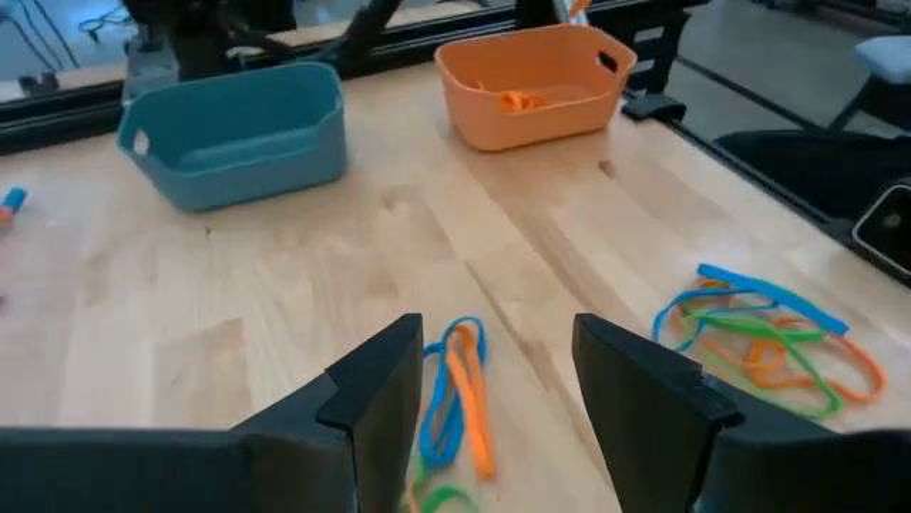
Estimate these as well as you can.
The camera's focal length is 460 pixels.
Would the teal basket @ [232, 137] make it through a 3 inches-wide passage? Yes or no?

no

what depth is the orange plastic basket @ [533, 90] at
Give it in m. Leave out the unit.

0.445

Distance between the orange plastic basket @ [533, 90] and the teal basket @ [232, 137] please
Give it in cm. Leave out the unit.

27.6

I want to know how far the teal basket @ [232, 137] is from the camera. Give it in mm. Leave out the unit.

391

